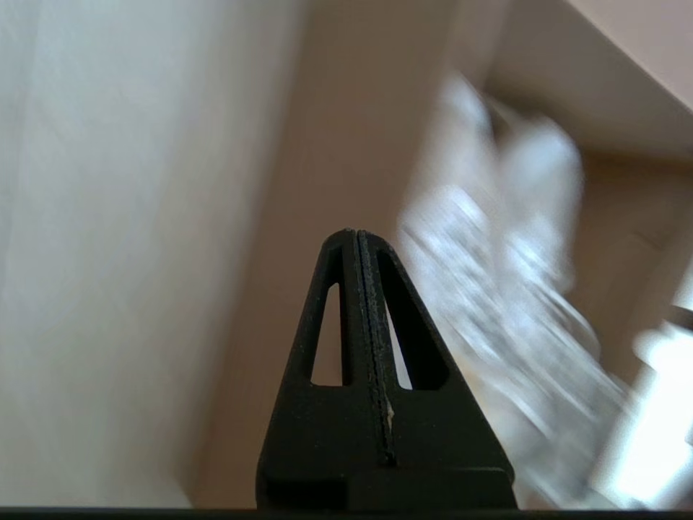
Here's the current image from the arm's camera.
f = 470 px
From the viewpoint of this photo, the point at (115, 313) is 0.225 metres away.
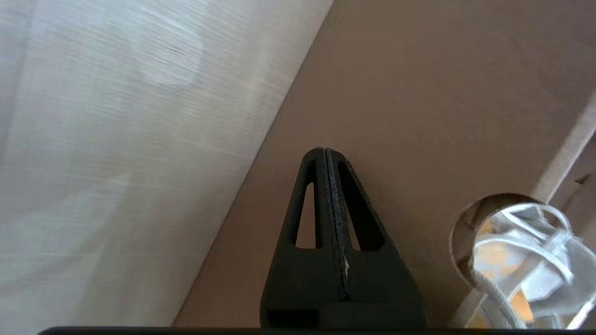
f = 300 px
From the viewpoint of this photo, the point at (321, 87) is 0.166 metres away.
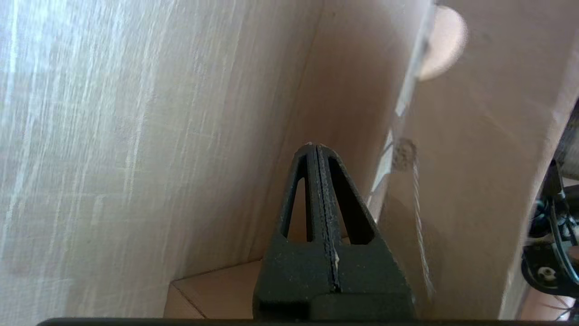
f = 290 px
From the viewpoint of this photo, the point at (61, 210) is 0.135 metres away.
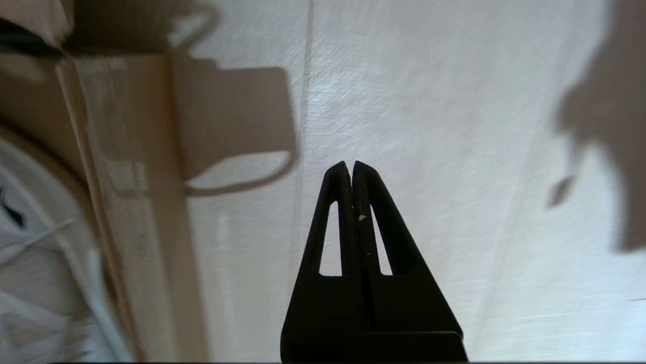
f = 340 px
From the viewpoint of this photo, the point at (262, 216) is 0.255 metres away.
